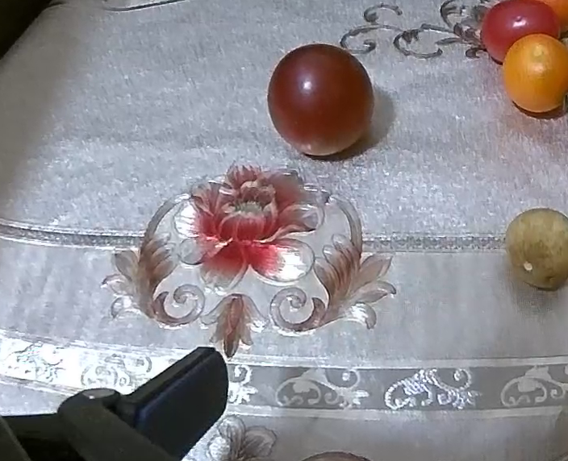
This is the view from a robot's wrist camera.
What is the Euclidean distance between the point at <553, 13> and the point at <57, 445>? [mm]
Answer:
about 247 mm
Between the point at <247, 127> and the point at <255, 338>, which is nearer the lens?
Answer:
the point at <255, 338>
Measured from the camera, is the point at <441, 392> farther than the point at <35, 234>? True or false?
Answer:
false
